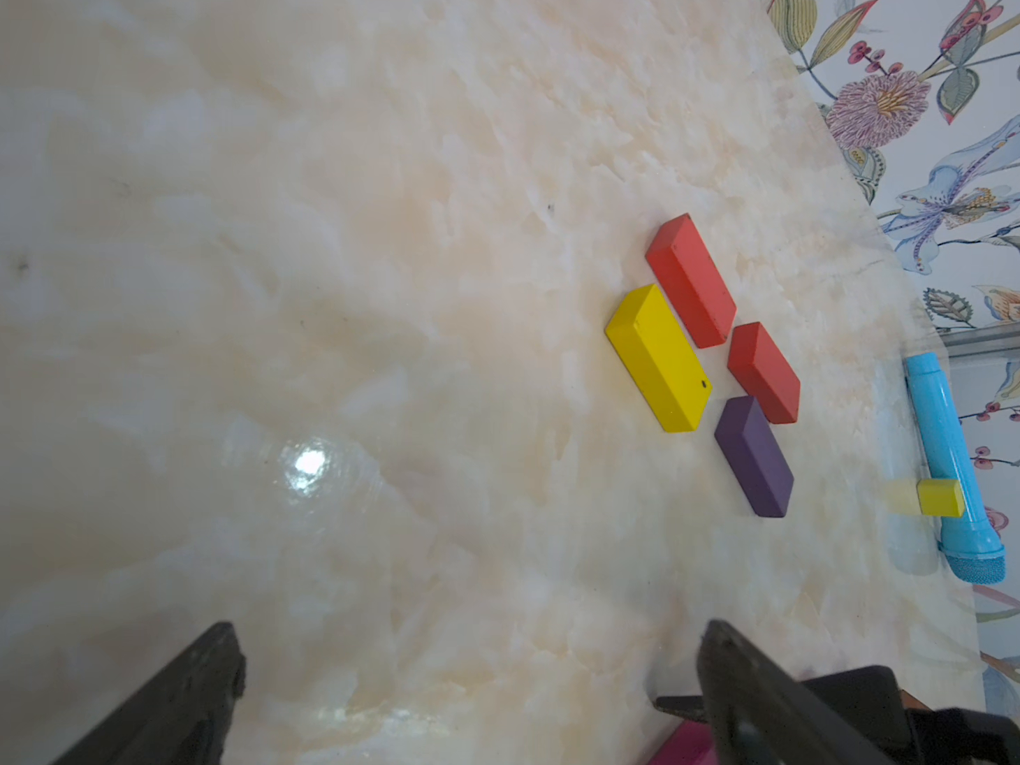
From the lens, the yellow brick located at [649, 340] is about 203 millimetres away.
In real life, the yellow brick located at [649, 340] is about 65 millimetres long.
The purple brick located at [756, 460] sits 247 millimetres from the camera.
